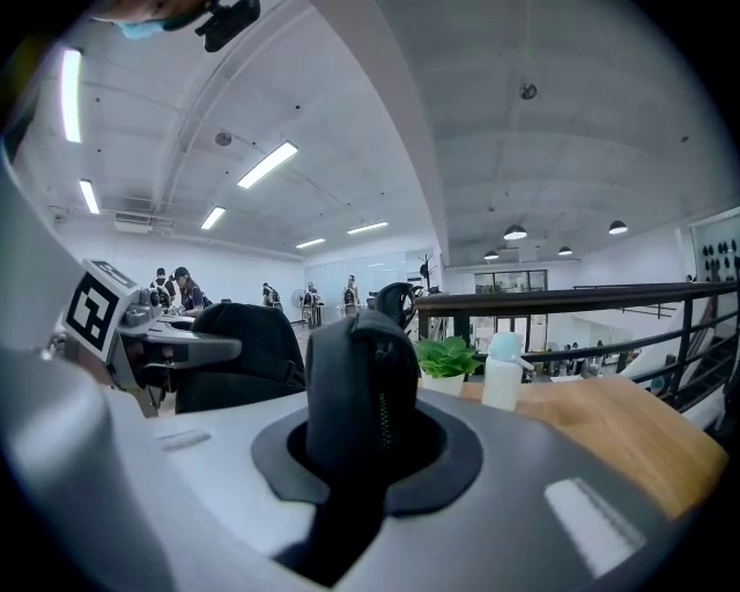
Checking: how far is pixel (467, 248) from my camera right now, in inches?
Approximately 252.1 in
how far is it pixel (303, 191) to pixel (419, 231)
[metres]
Approximately 3.587 m
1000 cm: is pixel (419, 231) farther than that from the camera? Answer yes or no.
No
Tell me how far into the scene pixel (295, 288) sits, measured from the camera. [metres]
Approximately 6.473 m
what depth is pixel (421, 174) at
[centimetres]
Approximately 148.8 cm
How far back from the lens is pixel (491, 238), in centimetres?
Approximately 588.6 cm
